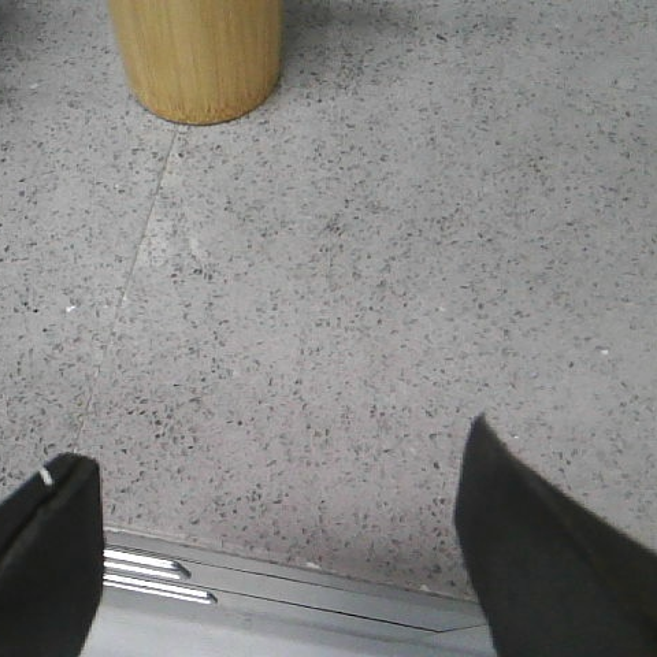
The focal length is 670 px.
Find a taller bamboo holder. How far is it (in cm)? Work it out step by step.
Location: (201, 58)
Endpoints: (125, 62), (279, 62)
Apparent span = 279 − 125 = 154 px
Real span ≈ 7.4 cm
Depth = focal length × real span ÷ apparent span = 670 × 7.4 ÷ 154 = 32.2 cm
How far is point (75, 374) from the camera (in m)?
0.274
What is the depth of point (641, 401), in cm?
26.3
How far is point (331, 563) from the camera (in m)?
0.238
